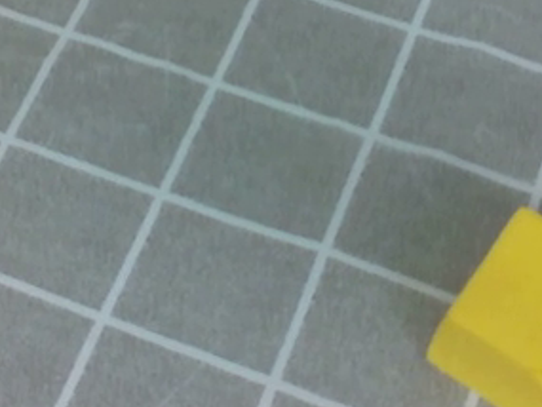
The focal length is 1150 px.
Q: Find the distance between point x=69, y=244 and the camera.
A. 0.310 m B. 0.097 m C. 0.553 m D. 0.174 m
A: A
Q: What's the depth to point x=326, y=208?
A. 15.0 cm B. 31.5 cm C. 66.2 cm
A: B
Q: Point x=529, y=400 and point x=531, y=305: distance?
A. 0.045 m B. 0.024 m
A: B
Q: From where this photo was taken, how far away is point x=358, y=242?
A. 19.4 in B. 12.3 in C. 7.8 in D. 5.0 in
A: B
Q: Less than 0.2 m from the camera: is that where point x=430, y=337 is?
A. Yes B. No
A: B
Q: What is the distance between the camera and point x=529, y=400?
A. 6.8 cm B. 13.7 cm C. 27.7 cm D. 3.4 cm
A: C
